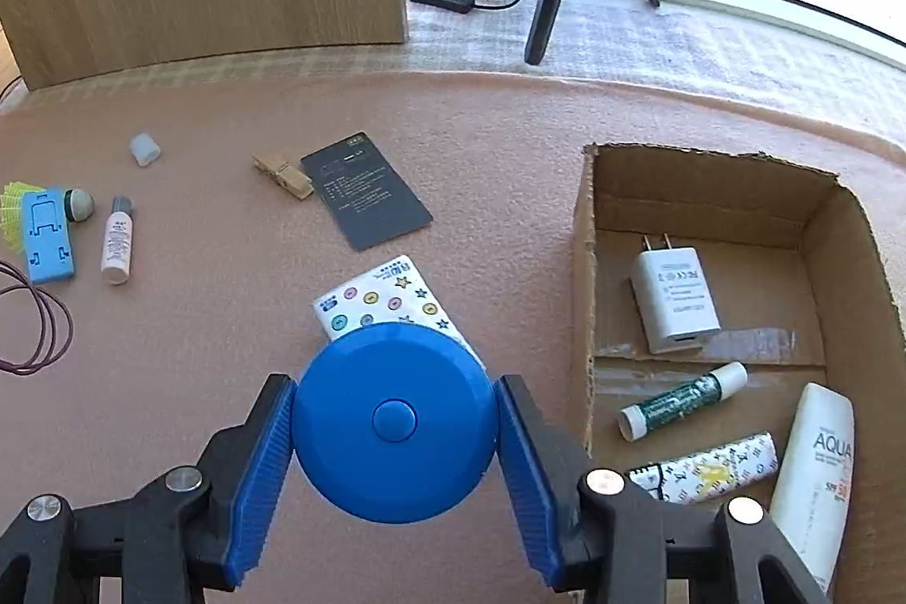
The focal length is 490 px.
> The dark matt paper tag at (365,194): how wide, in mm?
49 mm
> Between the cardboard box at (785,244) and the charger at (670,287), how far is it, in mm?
112 mm
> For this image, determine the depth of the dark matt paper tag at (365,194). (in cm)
30.9 cm
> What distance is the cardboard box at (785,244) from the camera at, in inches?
9.1 in
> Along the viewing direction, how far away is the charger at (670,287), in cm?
20.8 cm
